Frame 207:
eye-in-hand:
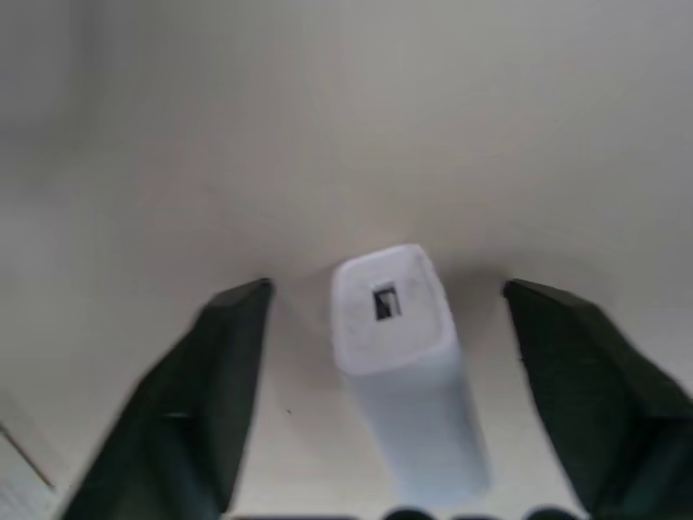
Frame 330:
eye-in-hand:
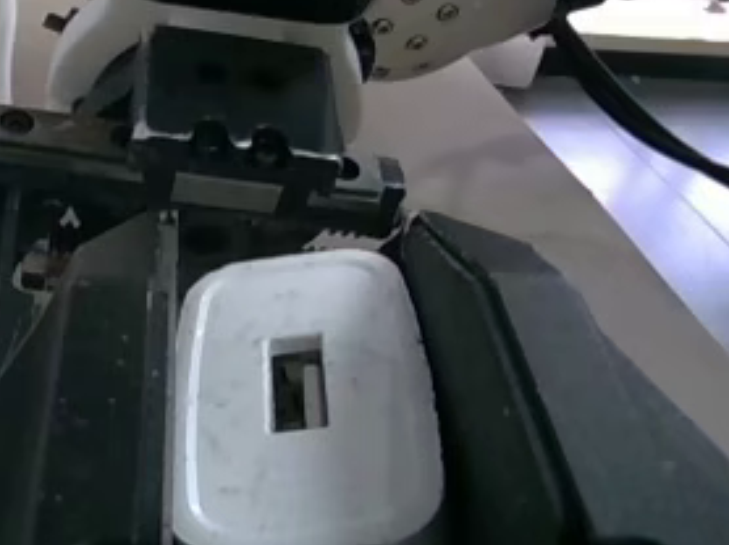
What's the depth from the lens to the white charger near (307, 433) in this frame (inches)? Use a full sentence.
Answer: The z-distance from the camera to the white charger near (307, 433) is 3.2 inches.
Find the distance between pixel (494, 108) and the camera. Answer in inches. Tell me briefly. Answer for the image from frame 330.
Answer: The range from the camera to pixel (494, 108) is 14.4 inches.
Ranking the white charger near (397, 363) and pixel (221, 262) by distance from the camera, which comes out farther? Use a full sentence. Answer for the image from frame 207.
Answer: Of the white charger near (397, 363) and pixel (221, 262), the more distant from the viewpoint is pixel (221, 262).
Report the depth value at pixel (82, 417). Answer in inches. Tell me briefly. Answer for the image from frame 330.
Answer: The distance between the lens and pixel (82, 417) is 2.6 inches.
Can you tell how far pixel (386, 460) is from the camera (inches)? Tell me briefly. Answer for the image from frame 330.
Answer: The image puts pixel (386, 460) at a depth of 3.2 inches.
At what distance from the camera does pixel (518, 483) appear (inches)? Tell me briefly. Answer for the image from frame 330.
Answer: The image puts pixel (518, 483) at a depth of 2.7 inches.
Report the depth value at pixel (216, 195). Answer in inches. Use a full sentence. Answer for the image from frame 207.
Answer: The estimated depth of pixel (216, 195) from the camera is 3.7 inches.
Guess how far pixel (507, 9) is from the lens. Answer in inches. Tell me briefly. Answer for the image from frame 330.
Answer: Pixel (507, 9) sits 10.7 inches from the camera.
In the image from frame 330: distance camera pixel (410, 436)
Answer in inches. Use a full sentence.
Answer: Relative to the camera, pixel (410, 436) sits at a depth of 3.2 inches.
